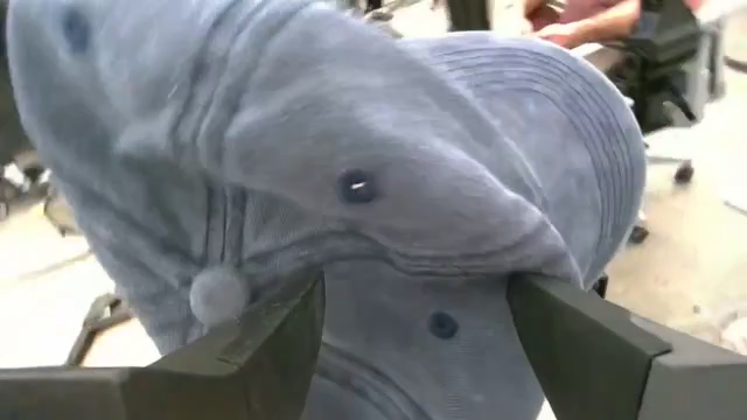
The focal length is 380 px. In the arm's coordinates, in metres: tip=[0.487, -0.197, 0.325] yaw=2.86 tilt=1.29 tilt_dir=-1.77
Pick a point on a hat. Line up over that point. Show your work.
Hat: at (271, 141)
Where the gripper would land: (411, 279)
Gap right in the image ≈ -0.022 m
Gap up in the image ≈ 0.003 m
Image right, in the arm's axes = (cos(yaw), sin(yaw)) = (cos(2.86), sin(2.86)) = (-0.961, 0.278)
Image up, in the arm's axes = (-sin(yaw), cos(yaw)) = (-0.278, -0.961)
Move = gap right × image right + gap up × image up = -0.022 × (-0.961, 0.278) + 0.003 × (-0.278, -0.961) = (0.020, -0.009) m
New position = tip + move = (0.487, -0.197) + (0.020, -0.009) = (0.507, -0.206) m
Length of the move = √(0.020² + (-0.009)²) = 0.022 m
Already lined up (within 0.02 m)? 0.022 ≥ 0.02, so no
